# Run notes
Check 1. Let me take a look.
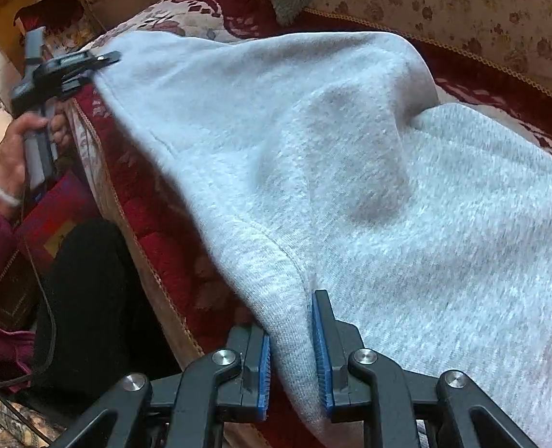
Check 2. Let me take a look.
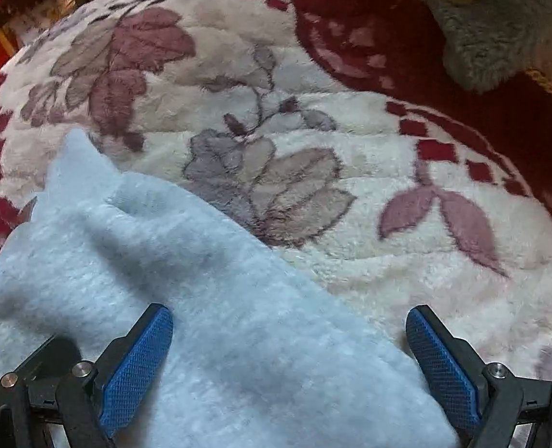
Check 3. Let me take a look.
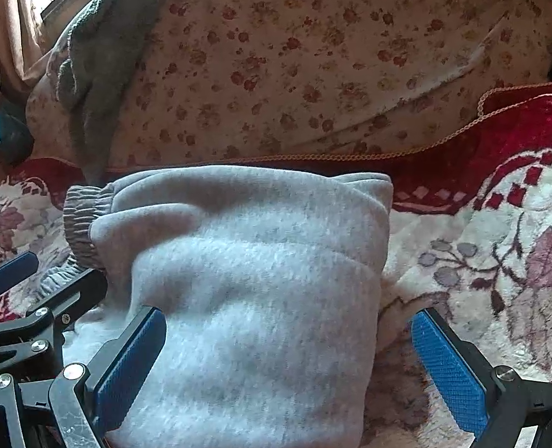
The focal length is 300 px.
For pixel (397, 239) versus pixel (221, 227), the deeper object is pixel (397, 239).
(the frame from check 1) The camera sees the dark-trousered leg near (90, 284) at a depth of twelve inches.
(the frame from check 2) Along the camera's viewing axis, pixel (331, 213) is six inches out.
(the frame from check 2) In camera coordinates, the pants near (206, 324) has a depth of four inches.
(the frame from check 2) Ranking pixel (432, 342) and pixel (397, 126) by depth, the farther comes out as pixel (397, 126).
